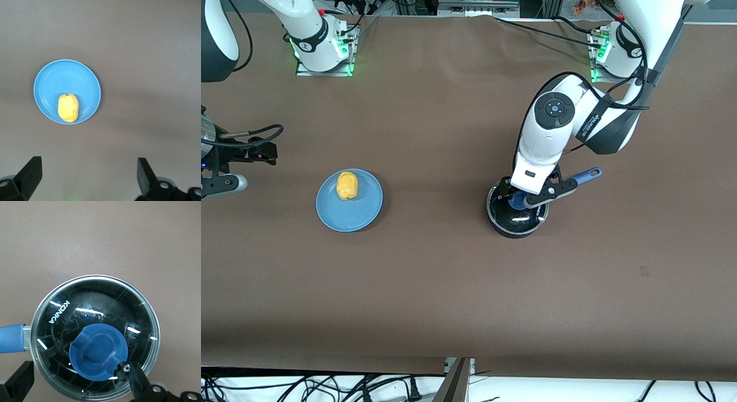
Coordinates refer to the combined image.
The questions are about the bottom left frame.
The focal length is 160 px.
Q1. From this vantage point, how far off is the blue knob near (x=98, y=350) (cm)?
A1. roughly 17.3 cm

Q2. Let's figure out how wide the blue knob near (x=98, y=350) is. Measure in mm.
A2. roughly 52 mm

